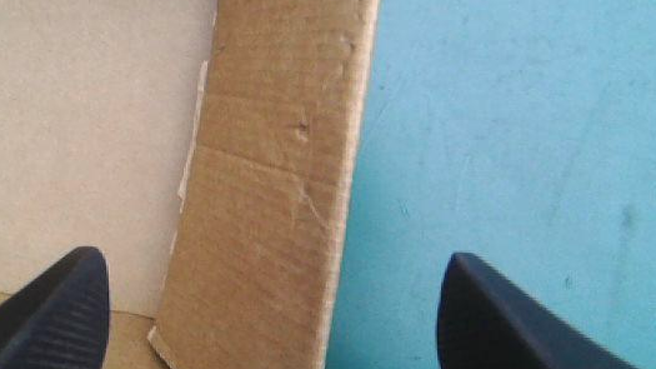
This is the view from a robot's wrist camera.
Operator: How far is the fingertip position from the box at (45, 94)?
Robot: The box is 19.3 centimetres away.
